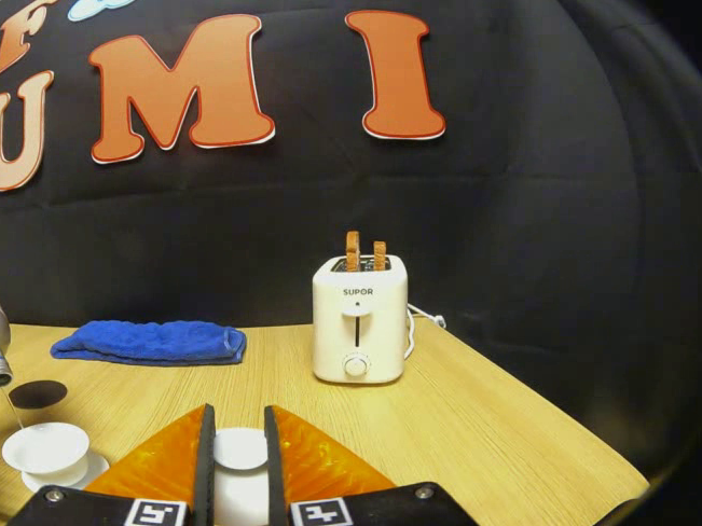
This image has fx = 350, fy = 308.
- The spot at pixel [261, 246] — depth (cm)? Digits only.
= 59.2
- The spot at pixel [357, 85] vs the spot at pixel [496, 423]: how much deeper into the scene is the first (cm)? Digits only.
= 21.3
- Which is more close to camera, the spot at pixel [109, 385] or the spot at pixel [170, 95]?
= spot at pixel [109, 385]
